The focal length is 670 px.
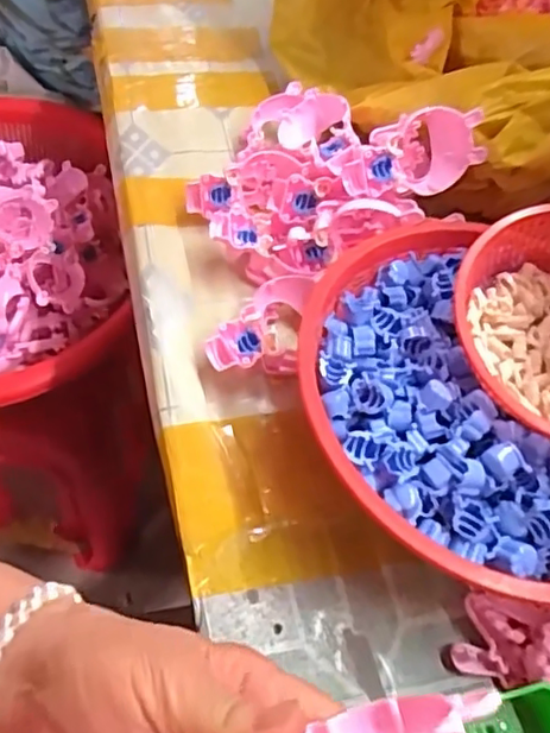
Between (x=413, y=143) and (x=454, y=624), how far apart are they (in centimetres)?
31.2

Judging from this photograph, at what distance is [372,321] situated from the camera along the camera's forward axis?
402 millimetres

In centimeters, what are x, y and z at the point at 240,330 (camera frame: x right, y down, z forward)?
(-2.5, -2.7, 44.3)

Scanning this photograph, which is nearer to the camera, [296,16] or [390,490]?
[390,490]

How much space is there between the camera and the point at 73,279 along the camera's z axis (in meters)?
0.673

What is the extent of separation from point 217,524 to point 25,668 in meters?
0.150

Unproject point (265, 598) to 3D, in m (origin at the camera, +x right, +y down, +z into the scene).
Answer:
(-0.008, 0.122, 0.389)

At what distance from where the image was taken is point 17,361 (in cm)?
63.2

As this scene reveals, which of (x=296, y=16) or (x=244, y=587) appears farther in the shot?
(x=296, y=16)

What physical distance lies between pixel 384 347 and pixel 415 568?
0.415ft

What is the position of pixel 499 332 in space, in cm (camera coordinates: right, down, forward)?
(12.7, -2.4, 39.8)

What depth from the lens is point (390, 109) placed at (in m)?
0.520

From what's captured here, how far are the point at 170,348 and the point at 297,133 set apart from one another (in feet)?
0.738

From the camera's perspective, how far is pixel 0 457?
0.783 m

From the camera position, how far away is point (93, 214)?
0.700 m

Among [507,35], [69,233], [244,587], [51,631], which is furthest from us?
[69,233]

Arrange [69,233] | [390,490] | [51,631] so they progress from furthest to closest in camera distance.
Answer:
[69,233]
[390,490]
[51,631]

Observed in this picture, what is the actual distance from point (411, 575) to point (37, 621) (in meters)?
0.217

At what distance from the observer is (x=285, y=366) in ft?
1.500

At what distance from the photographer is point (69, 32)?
3.313 ft

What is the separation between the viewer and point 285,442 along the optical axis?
44.0 cm

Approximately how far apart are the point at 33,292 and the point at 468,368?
0.429m

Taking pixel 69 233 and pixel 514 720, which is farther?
pixel 69 233
